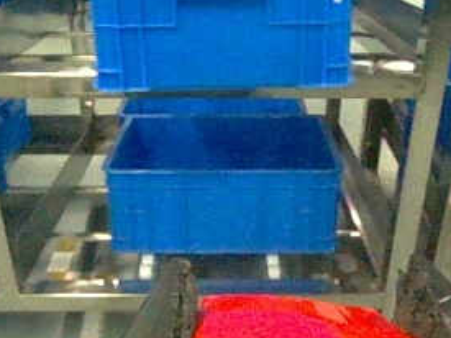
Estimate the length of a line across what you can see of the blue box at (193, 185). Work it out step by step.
Actual size ≈ 39.9 cm
Edge pixels: (109, 185), (338, 185)
Apparent size = 338 − 109 = 229 px
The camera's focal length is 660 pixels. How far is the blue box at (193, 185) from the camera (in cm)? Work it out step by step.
Depth = focal length × actual size / apparent size = 660 × 39.9 / 229 = 115.0 cm
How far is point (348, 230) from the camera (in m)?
1.347
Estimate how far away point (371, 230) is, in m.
1.318
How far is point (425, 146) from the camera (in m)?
0.957
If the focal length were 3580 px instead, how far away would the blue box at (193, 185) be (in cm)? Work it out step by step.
Depth = focal length × actual size / apparent size = 3580 × 39.9 / 229 = 623.8 cm
